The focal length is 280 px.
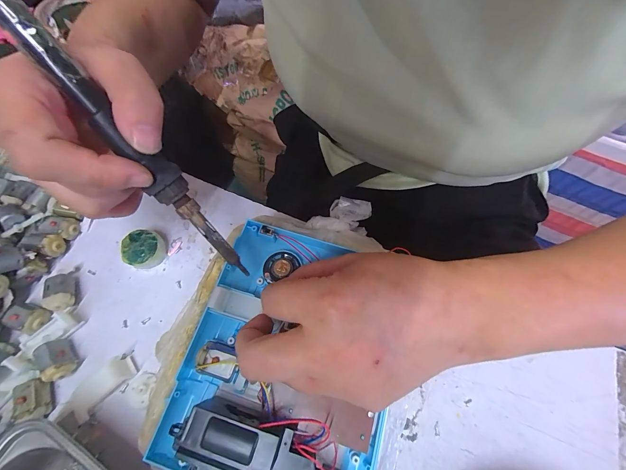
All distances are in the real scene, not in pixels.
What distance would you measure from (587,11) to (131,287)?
338 millimetres

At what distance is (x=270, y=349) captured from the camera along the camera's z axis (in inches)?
5.48

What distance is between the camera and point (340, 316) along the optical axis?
0.13 metres

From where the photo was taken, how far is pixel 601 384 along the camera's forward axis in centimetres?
22.2

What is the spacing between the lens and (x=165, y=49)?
0.835ft

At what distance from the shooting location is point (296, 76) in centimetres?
22.8

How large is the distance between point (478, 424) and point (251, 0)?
930 millimetres

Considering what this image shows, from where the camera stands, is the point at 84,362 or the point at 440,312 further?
the point at 84,362

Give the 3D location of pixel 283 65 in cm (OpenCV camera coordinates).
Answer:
(-2.5, -14.1, 23.6)

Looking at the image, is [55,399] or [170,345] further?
[55,399]

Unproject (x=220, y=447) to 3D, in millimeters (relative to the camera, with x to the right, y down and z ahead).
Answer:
(-47, 109, 145)

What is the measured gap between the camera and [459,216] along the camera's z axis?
316mm

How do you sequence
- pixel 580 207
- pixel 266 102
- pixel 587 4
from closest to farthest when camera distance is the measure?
pixel 587 4 < pixel 580 207 < pixel 266 102

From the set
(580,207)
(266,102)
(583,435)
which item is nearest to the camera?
(583,435)

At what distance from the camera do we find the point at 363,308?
13.2 cm

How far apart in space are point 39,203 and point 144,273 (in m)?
0.12

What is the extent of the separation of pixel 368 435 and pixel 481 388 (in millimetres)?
106

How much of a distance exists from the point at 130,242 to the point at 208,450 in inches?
7.01

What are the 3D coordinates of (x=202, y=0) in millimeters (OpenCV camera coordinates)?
(-121, -257, 311)

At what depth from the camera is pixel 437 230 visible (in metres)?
0.32

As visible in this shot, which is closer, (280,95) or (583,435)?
(583,435)

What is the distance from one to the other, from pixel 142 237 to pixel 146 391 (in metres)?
0.12

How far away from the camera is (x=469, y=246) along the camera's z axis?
315 millimetres
